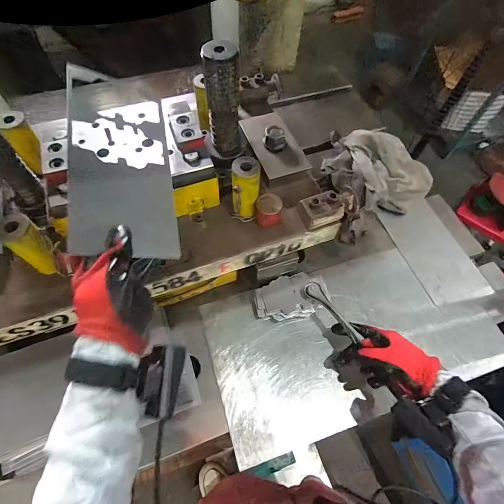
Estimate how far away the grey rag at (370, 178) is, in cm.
69.3
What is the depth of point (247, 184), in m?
0.457
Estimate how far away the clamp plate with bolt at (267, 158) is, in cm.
55.8
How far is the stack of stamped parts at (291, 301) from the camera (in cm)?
56.6
